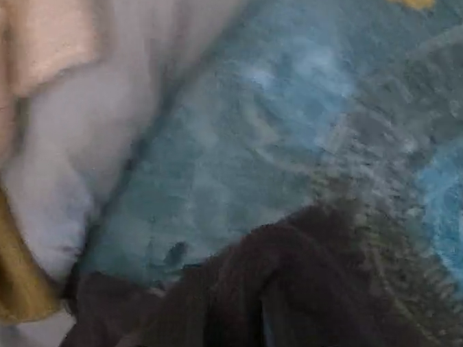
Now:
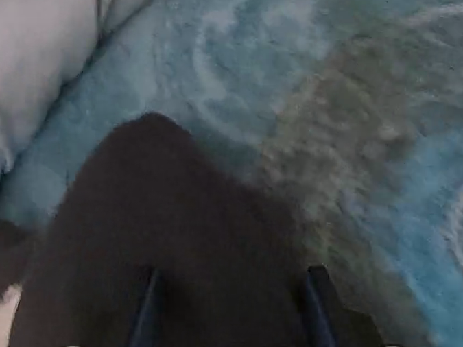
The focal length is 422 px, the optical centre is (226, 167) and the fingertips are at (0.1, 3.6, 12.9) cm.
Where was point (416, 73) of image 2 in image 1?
[423, 97]
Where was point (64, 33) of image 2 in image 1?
[130, 104]
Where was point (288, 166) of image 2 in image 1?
[336, 187]
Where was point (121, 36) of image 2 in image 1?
[180, 99]
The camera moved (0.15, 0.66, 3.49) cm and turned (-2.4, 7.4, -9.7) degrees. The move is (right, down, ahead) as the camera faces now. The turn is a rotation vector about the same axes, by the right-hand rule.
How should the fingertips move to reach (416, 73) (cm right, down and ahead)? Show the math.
Same point in image 1: (423, 97)
Lens distortion: too large to triangulate
Depth by eye ≈ 11.0 cm
Right of the camera ≈ 5.4 cm
Down from the camera ≈ -2.7 cm
Offset = (right, down, depth) - fingertips = (5.4, -2.7, 11.0) - (0.1, 3.6, 12.9) = (5.3, -6.3, -1.9) cm
Is that point where the fingertips would close? no
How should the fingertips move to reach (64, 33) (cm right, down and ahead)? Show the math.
Same point in image 1: (130, 104)
Lens distortion: too large to triangulate
Depth by eye ≈ 16.2 cm
Right of the camera ≈ -6.8 cm
Down from the camera ≈ -5.6 cm
Offset = (right, down, depth) - fingertips = (-6.8, -5.6, 16.2) - (0.1, 3.6, 12.9) = (-6.9, -9.2, 3.3) cm
Is that point where the fingertips would close? no
